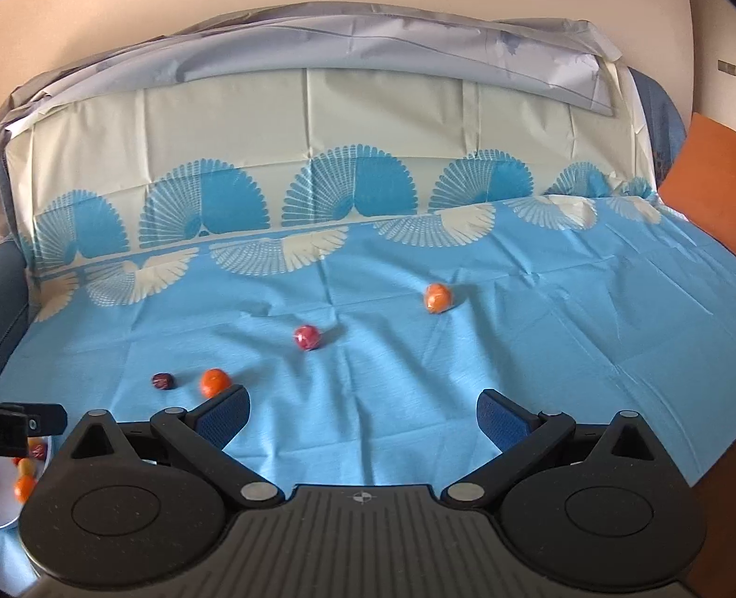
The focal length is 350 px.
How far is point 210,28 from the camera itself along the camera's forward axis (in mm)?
519

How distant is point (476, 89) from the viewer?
634mm

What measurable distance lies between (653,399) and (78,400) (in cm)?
75.1

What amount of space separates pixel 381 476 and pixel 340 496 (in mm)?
256

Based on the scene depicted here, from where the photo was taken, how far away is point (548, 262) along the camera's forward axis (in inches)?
21.80

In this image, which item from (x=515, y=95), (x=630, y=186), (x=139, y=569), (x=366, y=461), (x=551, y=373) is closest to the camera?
(x=139, y=569)

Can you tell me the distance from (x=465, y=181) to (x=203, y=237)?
55.9cm

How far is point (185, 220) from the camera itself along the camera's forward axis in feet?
2.018

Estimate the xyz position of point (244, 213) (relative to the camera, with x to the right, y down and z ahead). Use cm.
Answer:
(-23.9, -16.8, 64.3)

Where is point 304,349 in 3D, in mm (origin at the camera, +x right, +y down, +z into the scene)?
(-77, 61, 421)

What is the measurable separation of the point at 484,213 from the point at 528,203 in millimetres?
131

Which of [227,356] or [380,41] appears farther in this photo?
[380,41]

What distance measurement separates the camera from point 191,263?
1.979 feet

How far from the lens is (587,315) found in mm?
442

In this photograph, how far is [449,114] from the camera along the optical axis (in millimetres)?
648

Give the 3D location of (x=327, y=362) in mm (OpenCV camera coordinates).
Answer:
(-48, 74, 407)

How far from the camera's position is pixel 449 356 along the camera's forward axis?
15.76 inches

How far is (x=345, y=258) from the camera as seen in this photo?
588mm

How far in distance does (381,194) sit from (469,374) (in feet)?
1.444

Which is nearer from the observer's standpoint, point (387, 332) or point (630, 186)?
point (387, 332)

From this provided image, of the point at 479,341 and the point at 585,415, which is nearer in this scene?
the point at 585,415

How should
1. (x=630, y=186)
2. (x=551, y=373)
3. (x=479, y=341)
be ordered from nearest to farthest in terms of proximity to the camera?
(x=551, y=373) → (x=479, y=341) → (x=630, y=186)

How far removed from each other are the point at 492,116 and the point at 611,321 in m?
0.502
